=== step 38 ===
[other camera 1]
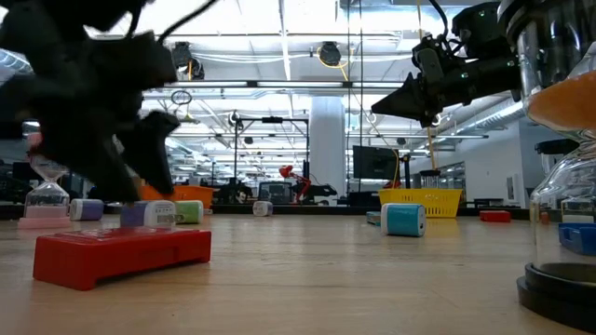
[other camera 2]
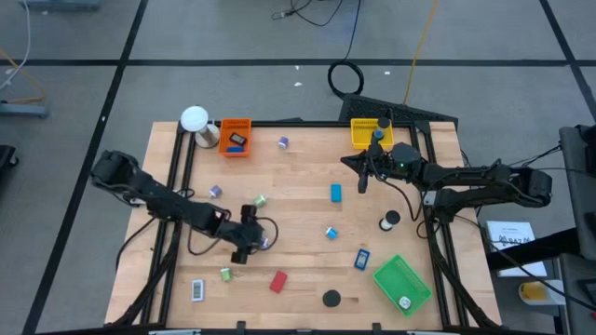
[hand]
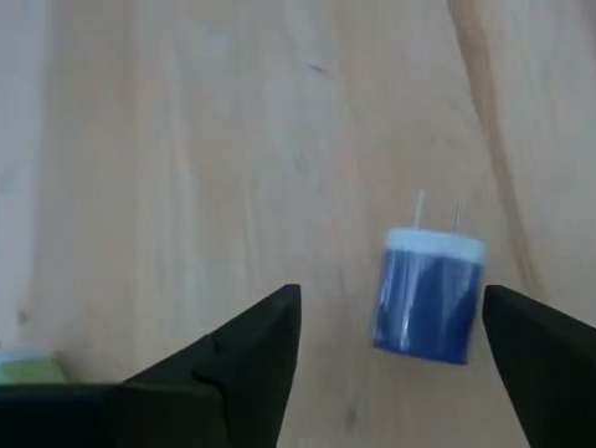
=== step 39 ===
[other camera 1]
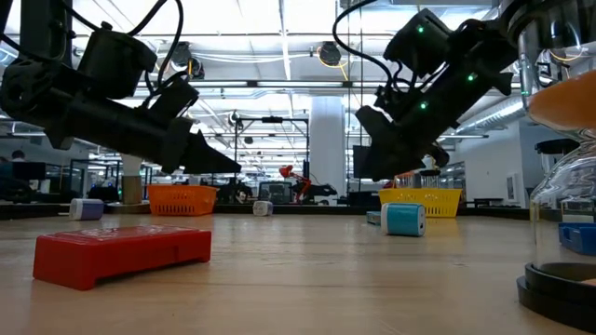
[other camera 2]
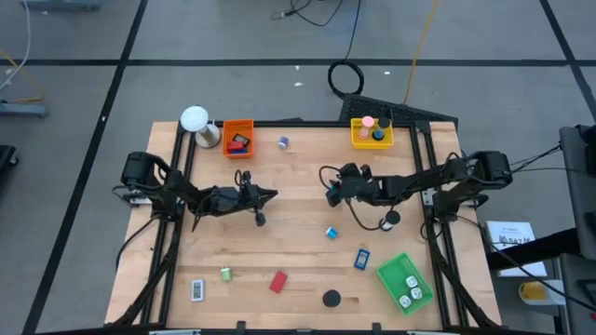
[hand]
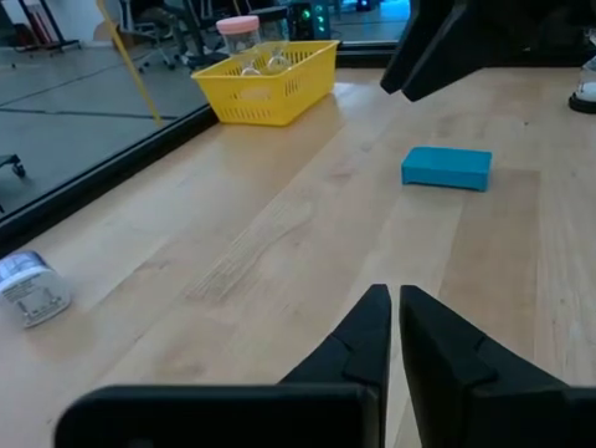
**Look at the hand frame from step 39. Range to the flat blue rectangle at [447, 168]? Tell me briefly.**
It's roughly 288 millimeters from the lens.

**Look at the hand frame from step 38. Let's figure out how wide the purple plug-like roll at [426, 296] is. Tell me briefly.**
Looks like 28 millimeters.

